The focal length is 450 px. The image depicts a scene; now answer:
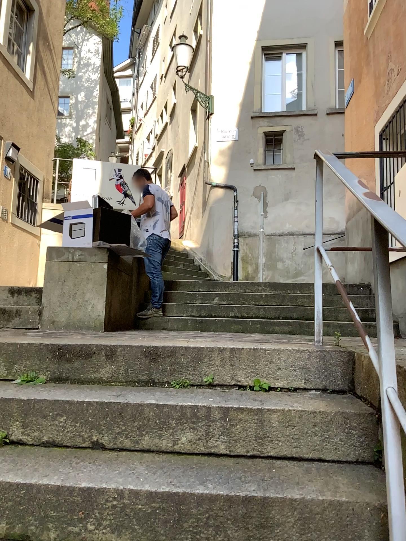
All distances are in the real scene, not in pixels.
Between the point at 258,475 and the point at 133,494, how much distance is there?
370 millimetres

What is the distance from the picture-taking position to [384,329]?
1061mm

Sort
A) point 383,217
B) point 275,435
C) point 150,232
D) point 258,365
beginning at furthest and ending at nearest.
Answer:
point 150,232
point 258,365
point 275,435
point 383,217

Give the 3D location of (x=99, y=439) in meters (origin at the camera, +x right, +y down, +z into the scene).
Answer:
(-0.37, 0.60, 1.58)

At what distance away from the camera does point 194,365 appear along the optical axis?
1.90 m

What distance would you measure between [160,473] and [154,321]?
124 inches

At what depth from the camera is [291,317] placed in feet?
15.5

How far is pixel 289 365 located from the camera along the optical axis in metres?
1.88

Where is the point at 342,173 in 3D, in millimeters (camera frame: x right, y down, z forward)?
(452, -312, 1470)

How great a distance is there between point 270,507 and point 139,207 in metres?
3.95

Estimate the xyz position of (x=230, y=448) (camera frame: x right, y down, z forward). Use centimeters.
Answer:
(9, 61, 153)

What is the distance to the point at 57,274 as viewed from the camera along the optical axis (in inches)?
140

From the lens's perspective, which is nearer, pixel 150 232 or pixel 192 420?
pixel 192 420

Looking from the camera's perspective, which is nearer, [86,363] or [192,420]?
[192,420]

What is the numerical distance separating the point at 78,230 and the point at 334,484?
292 cm

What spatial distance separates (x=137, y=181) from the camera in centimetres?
478

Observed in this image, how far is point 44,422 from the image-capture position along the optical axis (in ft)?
5.28

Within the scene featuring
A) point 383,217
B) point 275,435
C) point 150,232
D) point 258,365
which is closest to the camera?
point 383,217

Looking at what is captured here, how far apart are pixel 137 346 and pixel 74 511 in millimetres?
783

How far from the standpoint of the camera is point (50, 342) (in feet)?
6.44

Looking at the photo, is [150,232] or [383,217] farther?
[150,232]

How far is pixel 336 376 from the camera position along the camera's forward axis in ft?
6.09

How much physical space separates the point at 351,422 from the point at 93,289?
2.46 m
